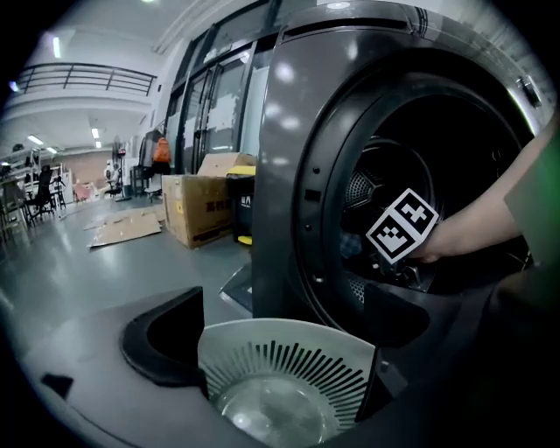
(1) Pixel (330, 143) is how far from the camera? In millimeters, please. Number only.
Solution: 130
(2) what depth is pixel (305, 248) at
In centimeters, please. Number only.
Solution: 17.2
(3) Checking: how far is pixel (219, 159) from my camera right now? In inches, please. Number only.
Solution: 40.8
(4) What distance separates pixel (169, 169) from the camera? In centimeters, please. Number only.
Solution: 201.8
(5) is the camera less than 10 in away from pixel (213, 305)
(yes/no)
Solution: No
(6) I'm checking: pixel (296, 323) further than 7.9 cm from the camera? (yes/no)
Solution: Yes
